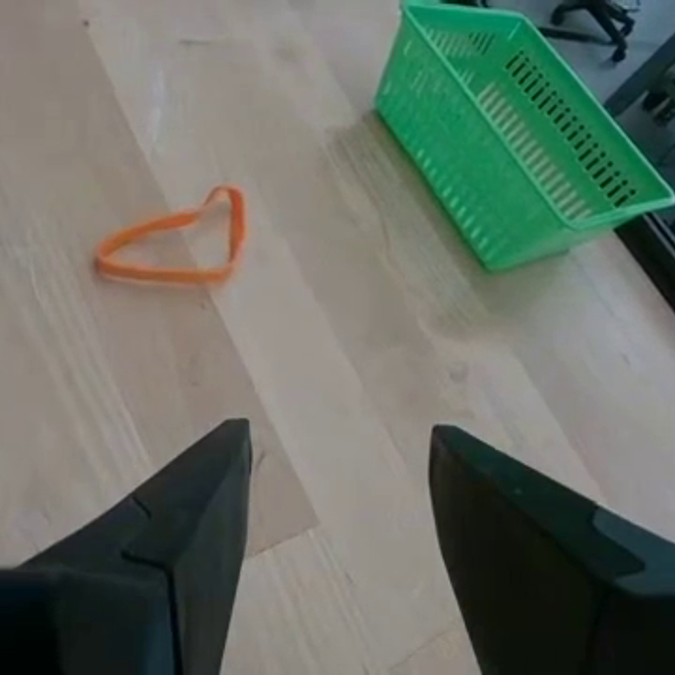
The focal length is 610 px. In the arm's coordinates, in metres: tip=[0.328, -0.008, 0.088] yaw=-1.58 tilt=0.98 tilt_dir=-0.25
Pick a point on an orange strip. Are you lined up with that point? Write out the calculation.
Orange strip: at (175, 274)
Spot straight below the gripper: (213, 567)
Gap right in the image ≈ -0.025 m
Gap up in the image ≈ 0.106 m
Image right, in the arm's axes = (cos(yaw), sin(yaw)) = (cos(-1.58), sin(-1.58)) = (-0.009, -1.000)
Image up, in the arm's axes = (-sin(yaw), cos(yaw)) = (1.000, -0.009)
Move = gap right · image right + gap up · image up = -0.025 · (-0.009, -1.000) + 0.106 · (1.000, -0.009) = (0.106, 0.024) m
Goal = tip + move = (0.328, -0.008) + (0.106, 0.024) = (0.434, 0.016) m
Length of the move = √(0.106² + 0.024²) = 0.109 m
Lined up (within 0.02 m)? 0.109 ≥ 0.02, so no
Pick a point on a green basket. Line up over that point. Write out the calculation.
Green basket: at (465, 49)
Spot straight below the gripper: (213, 567)
Gap right in the image ≈ 0.125 m
Gap up in the image ≈ 0.304 m
Image right, in the arm's axes = (cos(yaw), sin(yaw)) = (cos(-1.58), sin(-1.58)) = (-0.009, -1.000)
Image up, in the arm's axes = (-sin(yaw), cos(yaw)) = (1.000, -0.009)
Move = gap right · image right + gap up · image up = 0.125 · (-0.009, -1.000) + 0.304 · (1.000, -0.009) = (0.303, -0.128) m
Goal = tip + move = (0.328, -0.008) + (0.303, -0.128) = (0.631, -0.136) m
Length of the move = √(0.303² + (-0.128)²) = 0.329 m
Lined up before the move (within 0.02 m)? 0.329 ≥ 0.02, so no
